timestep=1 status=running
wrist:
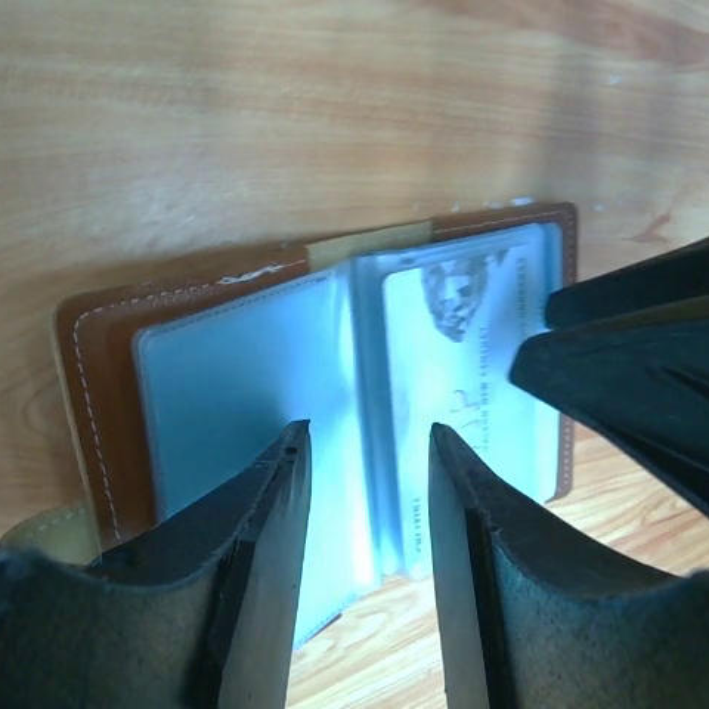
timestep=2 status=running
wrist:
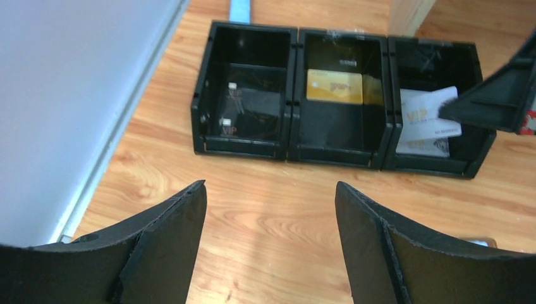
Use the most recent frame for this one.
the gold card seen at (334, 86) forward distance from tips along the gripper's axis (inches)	10.6
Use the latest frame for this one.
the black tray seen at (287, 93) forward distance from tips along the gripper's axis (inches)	7.3
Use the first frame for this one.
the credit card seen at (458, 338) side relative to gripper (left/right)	right
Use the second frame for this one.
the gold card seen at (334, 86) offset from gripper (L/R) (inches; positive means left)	-3.8
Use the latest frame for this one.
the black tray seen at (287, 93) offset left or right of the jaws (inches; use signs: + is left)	-0.7
